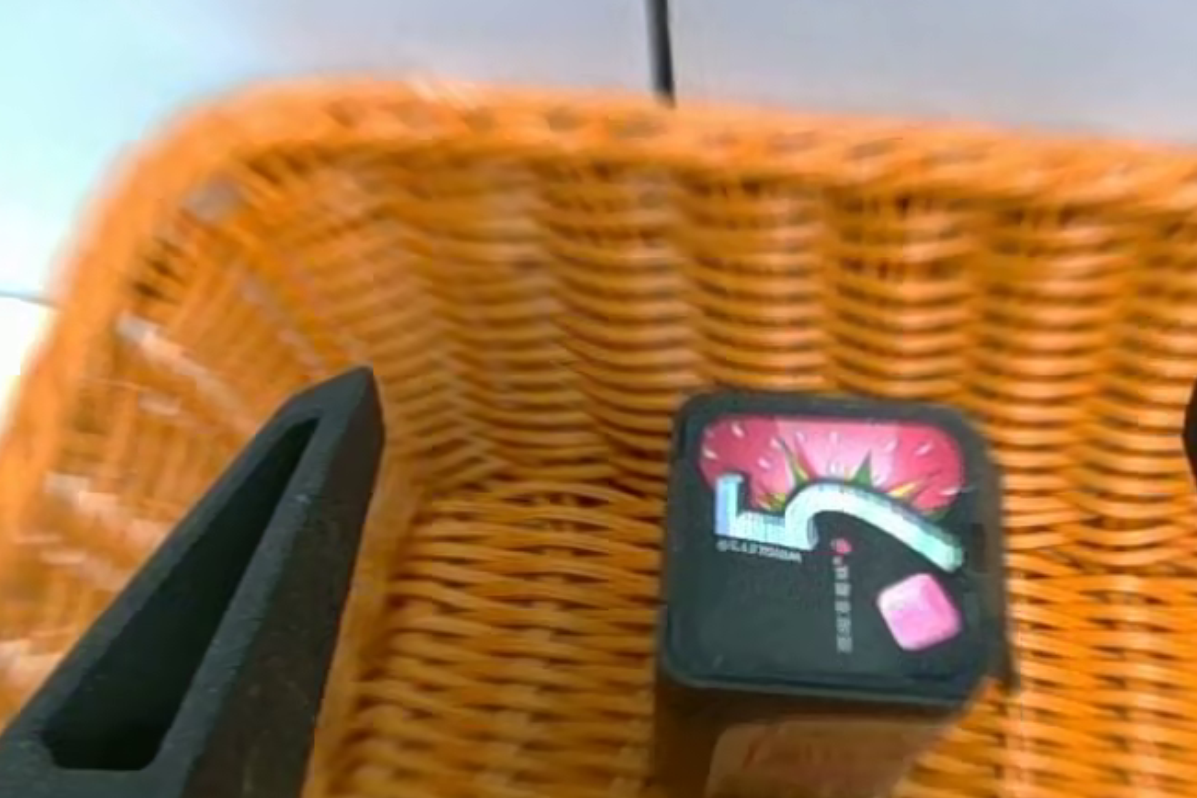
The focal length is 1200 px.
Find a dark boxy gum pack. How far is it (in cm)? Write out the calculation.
Position in the image: (835, 629)
Endpoints: (662, 595), (1005, 614)
Size in the image = sqrt((1005 - 662)^2 + (614 - 595)^2) = 344 px
Actual size: about 4.4 cm
Depth = focal length * actual size / size in the image = 1200 * 4.4 / 344 = 15.3 cm
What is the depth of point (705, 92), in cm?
19.6
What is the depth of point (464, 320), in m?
0.229
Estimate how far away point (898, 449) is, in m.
0.163
